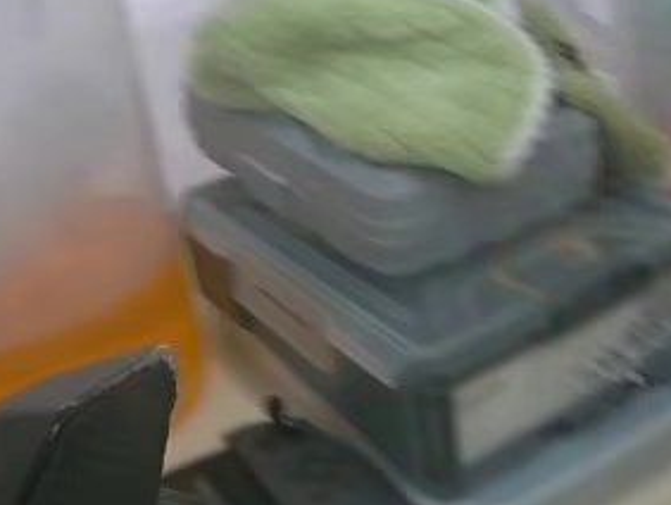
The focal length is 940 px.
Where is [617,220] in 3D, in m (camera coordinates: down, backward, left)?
(-0.014, -0.397, -0.121)

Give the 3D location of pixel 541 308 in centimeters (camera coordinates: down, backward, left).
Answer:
(2.1, -34.6, -7.7)

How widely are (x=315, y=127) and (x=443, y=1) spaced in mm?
72

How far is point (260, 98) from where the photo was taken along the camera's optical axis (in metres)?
0.407

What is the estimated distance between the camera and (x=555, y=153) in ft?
1.281

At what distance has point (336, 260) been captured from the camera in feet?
1.291

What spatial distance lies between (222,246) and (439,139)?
0.135 m

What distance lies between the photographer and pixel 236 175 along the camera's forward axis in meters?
0.441

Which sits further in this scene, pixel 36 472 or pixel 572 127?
pixel 572 127

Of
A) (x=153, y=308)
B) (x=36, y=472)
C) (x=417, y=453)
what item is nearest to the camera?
(x=36, y=472)

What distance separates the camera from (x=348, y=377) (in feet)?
1.191

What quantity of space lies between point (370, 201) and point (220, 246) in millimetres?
102

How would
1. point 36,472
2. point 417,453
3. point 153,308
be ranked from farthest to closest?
point 153,308 > point 417,453 > point 36,472

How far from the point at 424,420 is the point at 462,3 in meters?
0.163

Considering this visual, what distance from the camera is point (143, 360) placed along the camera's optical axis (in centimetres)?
9.5

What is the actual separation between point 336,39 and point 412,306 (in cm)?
11.3

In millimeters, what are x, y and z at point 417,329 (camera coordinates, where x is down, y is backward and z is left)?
(29, -346, -30)

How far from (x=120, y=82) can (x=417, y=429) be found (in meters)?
0.202

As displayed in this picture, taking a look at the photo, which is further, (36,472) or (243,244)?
(243,244)

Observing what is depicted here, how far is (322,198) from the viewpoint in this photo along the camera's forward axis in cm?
38.4

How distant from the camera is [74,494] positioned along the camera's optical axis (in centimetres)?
7.5

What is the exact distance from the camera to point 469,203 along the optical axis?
37.3 cm

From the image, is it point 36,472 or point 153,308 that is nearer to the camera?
point 36,472
